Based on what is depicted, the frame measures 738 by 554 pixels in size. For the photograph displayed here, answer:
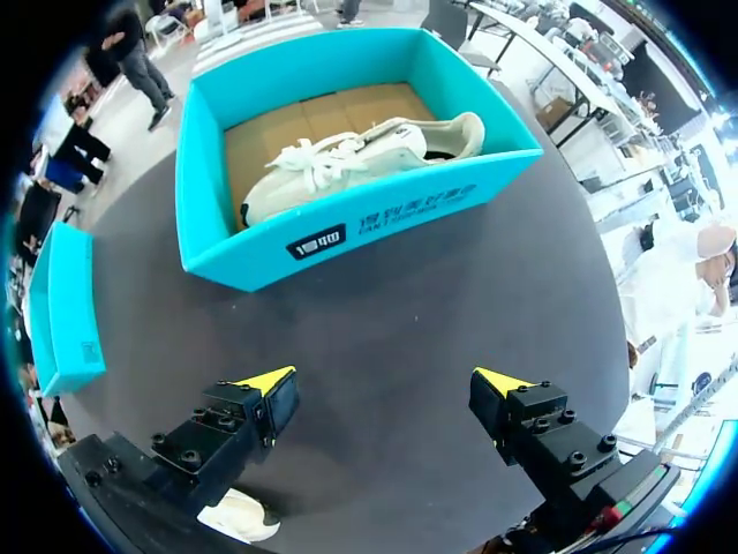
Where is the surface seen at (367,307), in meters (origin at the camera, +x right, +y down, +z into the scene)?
(-0.022, 0.028, 0.291)

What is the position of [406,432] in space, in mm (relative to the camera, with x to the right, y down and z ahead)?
(28, 194, 275)

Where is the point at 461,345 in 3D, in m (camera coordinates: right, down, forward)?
(0.101, 0.081, 0.302)

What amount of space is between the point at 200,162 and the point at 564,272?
56.3 centimetres

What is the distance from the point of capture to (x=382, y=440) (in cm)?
26.9

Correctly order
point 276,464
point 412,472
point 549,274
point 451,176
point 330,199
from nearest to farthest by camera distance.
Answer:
point 330,199 < point 451,176 < point 276,464 < point 412,472 < point 549,274

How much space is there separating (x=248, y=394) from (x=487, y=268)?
0.324 metres

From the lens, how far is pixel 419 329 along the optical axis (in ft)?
0.973

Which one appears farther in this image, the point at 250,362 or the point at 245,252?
the point at 250,362

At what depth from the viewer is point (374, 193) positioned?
0.560 feet

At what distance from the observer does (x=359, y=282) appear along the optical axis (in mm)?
294

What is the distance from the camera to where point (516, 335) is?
1.036ft

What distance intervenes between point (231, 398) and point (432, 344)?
0.857ft

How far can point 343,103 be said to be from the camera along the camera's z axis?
0.326m

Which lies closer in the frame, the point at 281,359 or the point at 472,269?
the point at 281,359

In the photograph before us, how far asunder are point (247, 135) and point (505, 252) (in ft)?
1.474

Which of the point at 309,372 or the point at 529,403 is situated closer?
the point at 529,403

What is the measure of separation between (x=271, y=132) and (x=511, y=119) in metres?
0.348

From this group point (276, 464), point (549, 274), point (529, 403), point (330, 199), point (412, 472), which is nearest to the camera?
point (529, 403)

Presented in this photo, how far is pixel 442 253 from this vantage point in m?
0.315

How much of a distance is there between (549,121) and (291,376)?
8.187 ft

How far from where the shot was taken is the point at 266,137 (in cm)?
29.7

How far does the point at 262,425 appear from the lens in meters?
0.070
